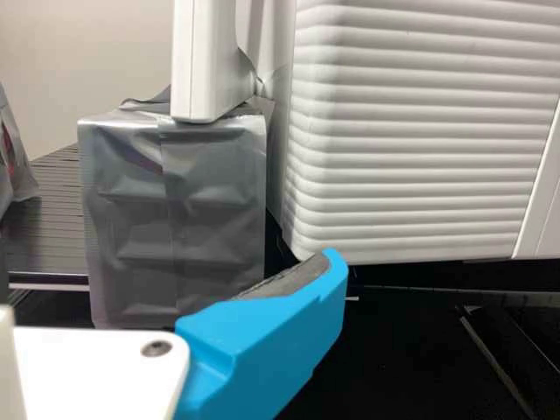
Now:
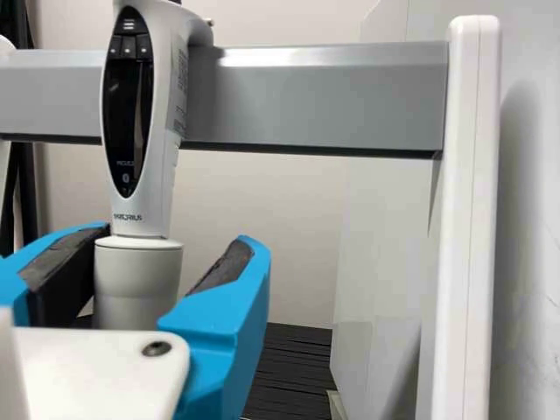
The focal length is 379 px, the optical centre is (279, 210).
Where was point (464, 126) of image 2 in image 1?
out of view
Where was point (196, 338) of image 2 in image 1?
on the gripper
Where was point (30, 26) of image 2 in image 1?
out of view
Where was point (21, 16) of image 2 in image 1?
out of view
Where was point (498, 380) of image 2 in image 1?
out of view
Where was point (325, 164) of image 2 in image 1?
out of view
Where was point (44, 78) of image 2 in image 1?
out of view
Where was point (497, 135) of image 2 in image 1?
out of view
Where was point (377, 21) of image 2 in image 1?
out of view
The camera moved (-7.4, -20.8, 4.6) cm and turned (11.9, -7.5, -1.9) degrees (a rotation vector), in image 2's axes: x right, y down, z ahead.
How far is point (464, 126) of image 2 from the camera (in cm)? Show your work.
In image 1: out of view, so can't triangulate
Depth: about 15.9 cm
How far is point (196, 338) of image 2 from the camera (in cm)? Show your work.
In image 1: it moves with the camera, so can't triangulate
Depth: about 7.4 cm
